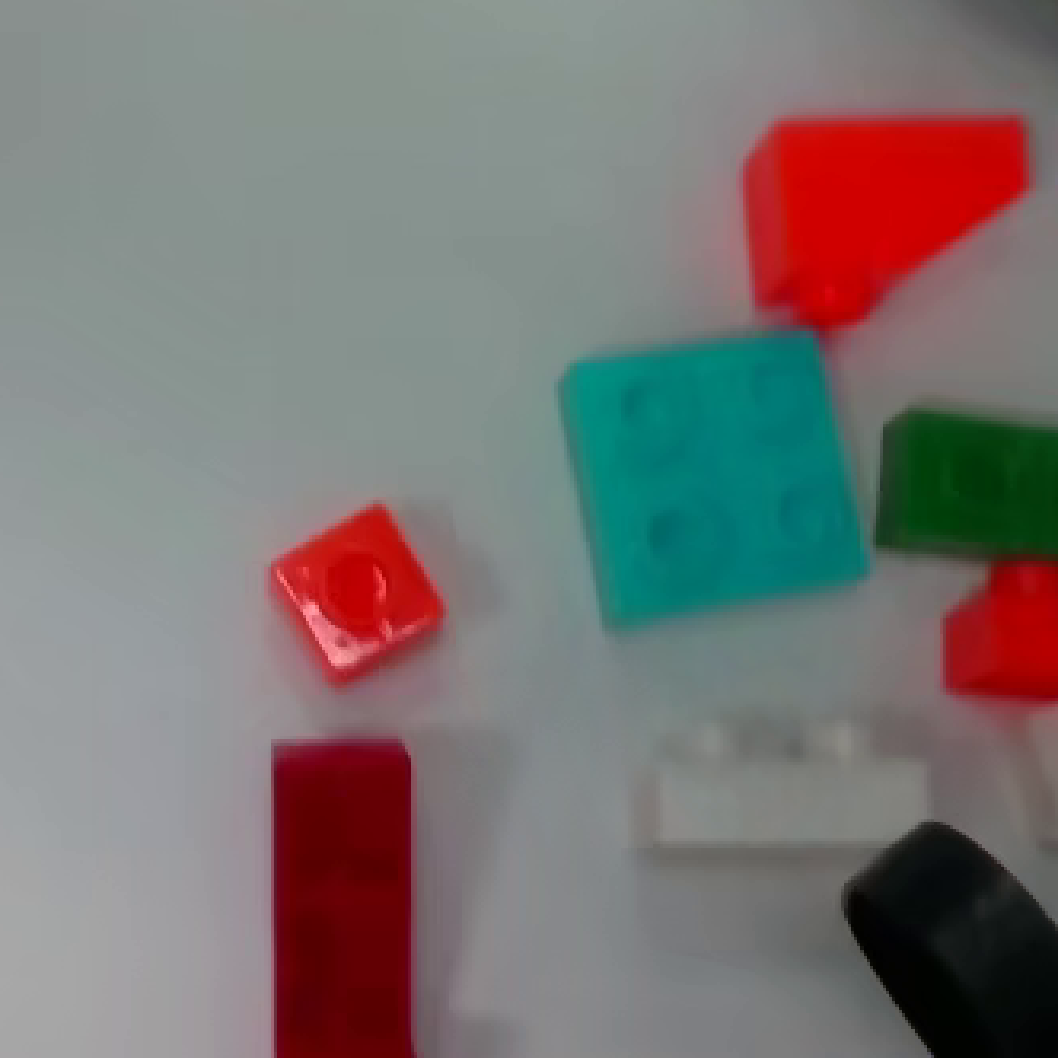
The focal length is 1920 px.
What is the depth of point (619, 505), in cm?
22.6
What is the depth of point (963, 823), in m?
0.230
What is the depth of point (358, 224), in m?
0.239
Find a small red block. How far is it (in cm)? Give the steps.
Pixel: (355, 581)
Edges: (321, 533), (395, 656)
Size in pixels = √((395 − 321)² + (656 − 533)²) = 144 px
Actual size ≈ 1.6 cm
Depth = focal length × actual size ÷ size in pixels = 1920 × 1.6 ÷ 144 = 21.3 cm
